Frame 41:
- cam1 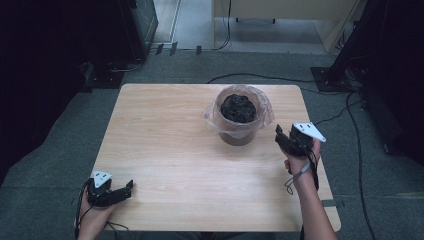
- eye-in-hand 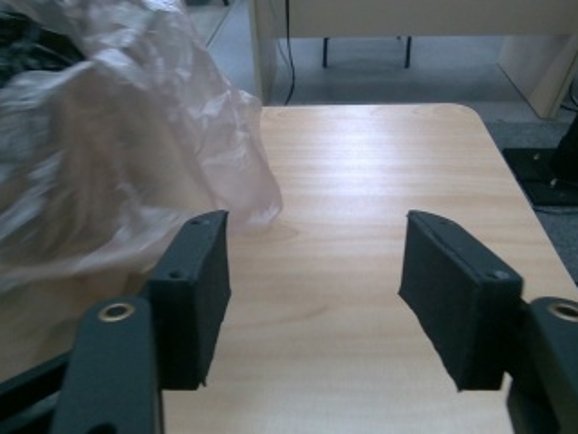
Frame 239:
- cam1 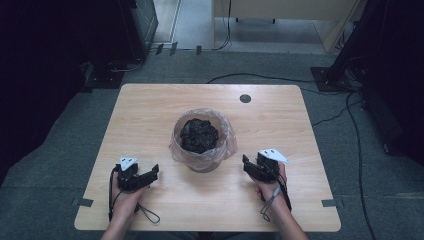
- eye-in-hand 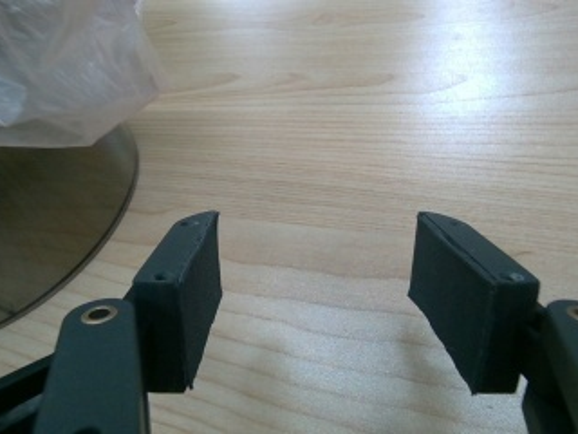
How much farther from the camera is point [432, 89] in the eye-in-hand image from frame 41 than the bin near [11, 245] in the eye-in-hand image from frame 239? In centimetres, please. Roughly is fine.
161 centimetres
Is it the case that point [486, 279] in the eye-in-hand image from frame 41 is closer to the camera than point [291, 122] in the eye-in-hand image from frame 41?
Yes
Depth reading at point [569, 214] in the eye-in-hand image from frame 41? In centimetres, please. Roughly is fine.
123 centimetres
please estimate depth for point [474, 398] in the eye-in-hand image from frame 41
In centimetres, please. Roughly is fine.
19 centimetres
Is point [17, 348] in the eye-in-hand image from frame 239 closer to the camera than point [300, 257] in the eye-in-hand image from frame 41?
Yes
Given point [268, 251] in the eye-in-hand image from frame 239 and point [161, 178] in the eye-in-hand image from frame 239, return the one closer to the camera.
Point [268, 251] in the eye-in-hand image from frame 239
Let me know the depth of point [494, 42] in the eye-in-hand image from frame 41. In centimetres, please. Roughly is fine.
211 centimetres
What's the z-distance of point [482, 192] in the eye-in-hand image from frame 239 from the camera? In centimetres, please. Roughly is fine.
15 centimetres
